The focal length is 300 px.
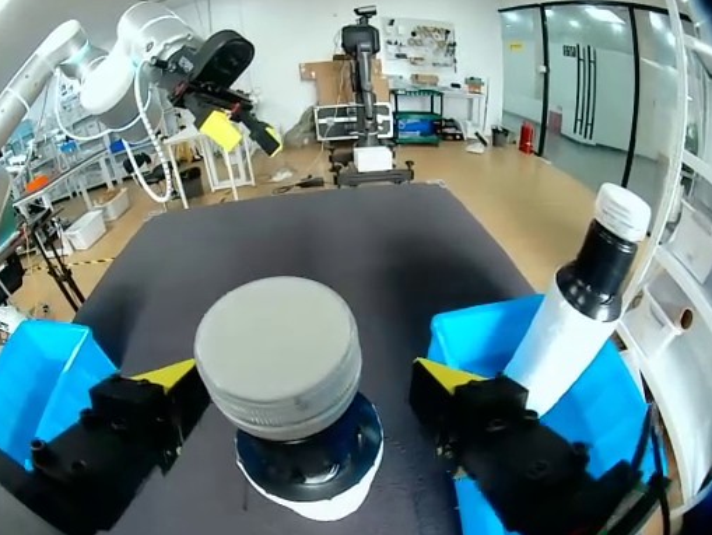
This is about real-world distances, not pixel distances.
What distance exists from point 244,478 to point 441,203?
1.755 ft

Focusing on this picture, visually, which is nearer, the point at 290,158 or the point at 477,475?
the point at 477,475

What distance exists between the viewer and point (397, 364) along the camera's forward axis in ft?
0.915

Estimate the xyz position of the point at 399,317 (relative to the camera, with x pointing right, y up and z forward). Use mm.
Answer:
(49, -56, 329)

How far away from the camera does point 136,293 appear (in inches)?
13.83

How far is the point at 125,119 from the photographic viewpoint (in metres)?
0.315

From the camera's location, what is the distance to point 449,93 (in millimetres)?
3491

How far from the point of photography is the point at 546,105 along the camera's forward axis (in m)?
2.958

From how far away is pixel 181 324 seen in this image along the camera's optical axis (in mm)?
313

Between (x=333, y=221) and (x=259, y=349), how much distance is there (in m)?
0.453

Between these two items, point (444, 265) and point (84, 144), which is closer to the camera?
point (444, 265)

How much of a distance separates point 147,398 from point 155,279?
40.5cm

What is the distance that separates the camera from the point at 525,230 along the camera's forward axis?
1892mm

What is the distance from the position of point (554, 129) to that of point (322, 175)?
10.451 feet

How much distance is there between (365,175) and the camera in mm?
2344

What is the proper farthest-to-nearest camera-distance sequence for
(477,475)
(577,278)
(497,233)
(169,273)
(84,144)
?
1. (84,144)
2. (497,233)
3. (169,273)
4. (577,278)
5. (477,475)

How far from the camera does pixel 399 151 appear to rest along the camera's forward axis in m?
3.320

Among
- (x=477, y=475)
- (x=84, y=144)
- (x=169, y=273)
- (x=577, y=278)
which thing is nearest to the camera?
(x=477, y=475)

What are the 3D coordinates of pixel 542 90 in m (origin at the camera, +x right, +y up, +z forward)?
(2.667, 2.381, 2.944)

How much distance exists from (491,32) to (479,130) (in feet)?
5.614

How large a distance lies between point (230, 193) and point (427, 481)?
2.777 meters

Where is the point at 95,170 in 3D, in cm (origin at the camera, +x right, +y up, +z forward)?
(-384.1, 146.5, 296.2)

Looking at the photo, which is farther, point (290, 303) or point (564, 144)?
point (564, 144)
